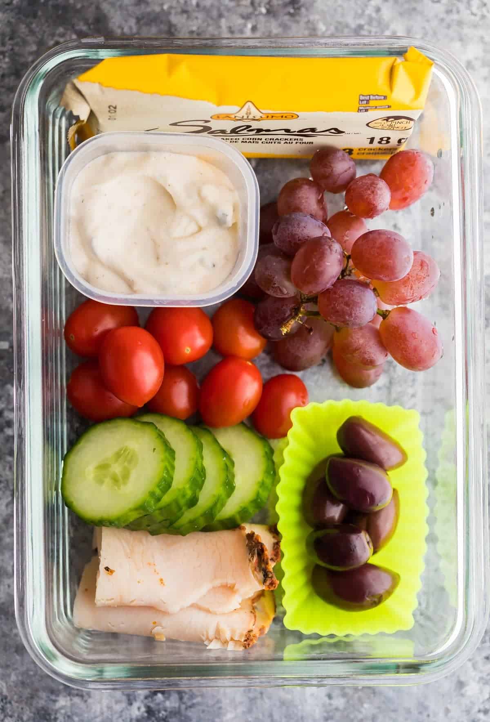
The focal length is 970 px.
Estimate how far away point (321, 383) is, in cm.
41.2
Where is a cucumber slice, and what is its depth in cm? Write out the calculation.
Pixel: (181, 473)
Opposite edges: (170, 525), (183, 421)
Apparent size = sqrt((183 - 170)^2 + (525 - 421)^2) = 105 px
Actual size: about 4.0 cm
Distance from the camera = focal length * actual size / apparent size = 970 * 4.0 / 105 = 37.0 cm
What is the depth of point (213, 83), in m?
0.36
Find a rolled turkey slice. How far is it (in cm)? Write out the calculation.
Pixel: (175, 623)
Opposite edges: (74, 607), (268, 629)
Apparent size = sqrt((268 - 74)^2 + (629 - 607)^2) = 195 px
Actual size: about 7.7 cm
Distance from the camera = focal length * actual size / apparent size = 970 * 7.7 / 195 = 38.3 cm
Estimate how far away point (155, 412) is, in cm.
39.3
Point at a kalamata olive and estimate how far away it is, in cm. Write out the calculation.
Pixel: (355, 586)
Opposite edges: (313, 586), (397, 585)
Apparent size = sqrt((397 - 313)^2 + (586 - 585)^2) = 84 px
Actual size: about 3.2 cm
Distance from the camera = focal length * actual size / apparent size = 970 * 3.2 / 84 = 37.0 cm
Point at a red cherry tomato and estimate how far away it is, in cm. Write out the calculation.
Pixel: (131, 365)
Opposite edges: (122, 328), (142, 405)
Apparent size = sqrt((142 - 122)^2 + (405 - 328)^2) = 80 px
Actual size: about 3.0 cm
Distance from the camera = focal length * actual size / apparent size = 970 * 3.0 / 80 = 36.4 cm
